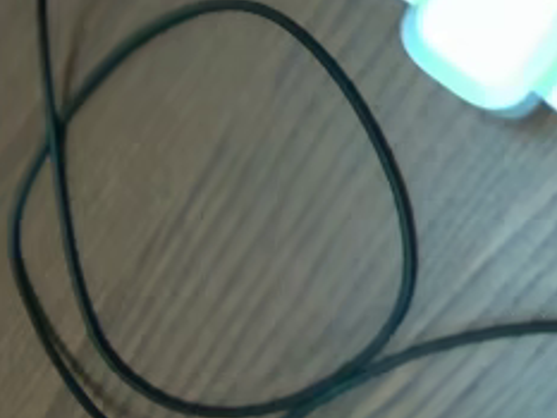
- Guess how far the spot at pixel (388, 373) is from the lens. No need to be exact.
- about 31 cm
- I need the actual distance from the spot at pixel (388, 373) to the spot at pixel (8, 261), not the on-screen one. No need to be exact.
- about 20 cm
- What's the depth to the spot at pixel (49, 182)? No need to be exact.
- about 39 cm
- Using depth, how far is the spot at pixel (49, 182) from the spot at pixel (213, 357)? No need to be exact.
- about 12 cm
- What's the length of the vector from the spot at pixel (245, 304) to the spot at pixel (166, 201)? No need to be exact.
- about 6 cm
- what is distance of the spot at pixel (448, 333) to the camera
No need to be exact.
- about 30 cm
